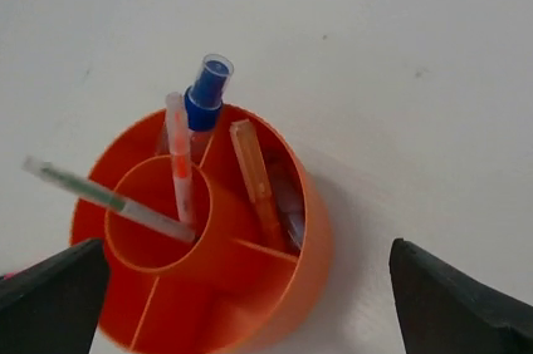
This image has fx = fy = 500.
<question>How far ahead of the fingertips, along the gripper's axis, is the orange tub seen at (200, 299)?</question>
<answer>2.7 in</answer>
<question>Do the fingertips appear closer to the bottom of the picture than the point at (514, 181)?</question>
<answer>Yes</answer>
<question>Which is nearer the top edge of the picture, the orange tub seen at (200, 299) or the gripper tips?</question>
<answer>The gripper tips</answer>
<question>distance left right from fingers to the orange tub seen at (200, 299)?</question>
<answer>Left: 1.5 in</answer>
